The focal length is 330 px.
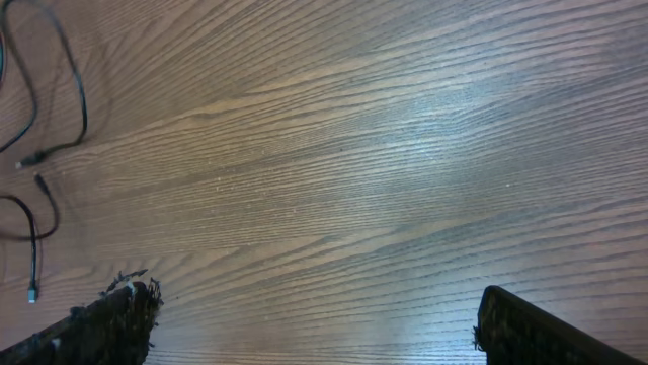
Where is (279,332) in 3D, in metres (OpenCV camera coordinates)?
(-0.045, 0.164, 0.356)

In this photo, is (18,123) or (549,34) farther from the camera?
(18,123)

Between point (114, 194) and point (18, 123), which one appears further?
point (18, 123)

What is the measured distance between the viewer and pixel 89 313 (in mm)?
72

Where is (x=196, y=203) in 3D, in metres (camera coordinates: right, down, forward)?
(-0.146, 0.026, 0.385)

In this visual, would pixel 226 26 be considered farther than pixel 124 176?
No

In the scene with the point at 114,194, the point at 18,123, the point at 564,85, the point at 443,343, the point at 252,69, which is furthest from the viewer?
the point at 18,123

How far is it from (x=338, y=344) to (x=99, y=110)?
41.9 centimetres

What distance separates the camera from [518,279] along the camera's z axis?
26.9 cm

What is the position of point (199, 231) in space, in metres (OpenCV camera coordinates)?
(-0.143, 0.060, 0.386)

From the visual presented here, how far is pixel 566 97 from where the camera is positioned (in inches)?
9.80

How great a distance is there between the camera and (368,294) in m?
0.316

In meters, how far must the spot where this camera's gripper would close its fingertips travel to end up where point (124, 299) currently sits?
0.051

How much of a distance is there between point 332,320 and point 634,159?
0.284m

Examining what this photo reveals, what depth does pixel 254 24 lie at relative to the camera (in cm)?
34.2

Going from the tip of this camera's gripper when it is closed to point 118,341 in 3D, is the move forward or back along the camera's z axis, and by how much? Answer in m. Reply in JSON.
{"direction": "back", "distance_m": 0.019}

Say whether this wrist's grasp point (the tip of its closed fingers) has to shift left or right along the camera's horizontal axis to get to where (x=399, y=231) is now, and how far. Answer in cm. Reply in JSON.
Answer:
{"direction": "right", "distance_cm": 7.2}

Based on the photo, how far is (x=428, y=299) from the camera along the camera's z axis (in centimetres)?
29.6

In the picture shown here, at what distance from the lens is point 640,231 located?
0.781ft

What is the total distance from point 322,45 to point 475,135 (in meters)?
0.163

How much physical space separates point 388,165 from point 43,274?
0.556 meters

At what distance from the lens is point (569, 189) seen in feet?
0.826

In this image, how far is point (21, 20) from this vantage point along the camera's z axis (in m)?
0.481

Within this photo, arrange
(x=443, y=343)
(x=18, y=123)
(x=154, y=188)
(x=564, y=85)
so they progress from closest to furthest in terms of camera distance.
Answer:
(x=564, y=85)
(x=443, y=343)
(x=154, y=188)
(x=18, y=123)

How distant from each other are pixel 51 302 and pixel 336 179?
0.505 meters

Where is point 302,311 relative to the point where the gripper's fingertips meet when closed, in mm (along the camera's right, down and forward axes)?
(-20, 102, 249)

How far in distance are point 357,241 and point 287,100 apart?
6.19 inches
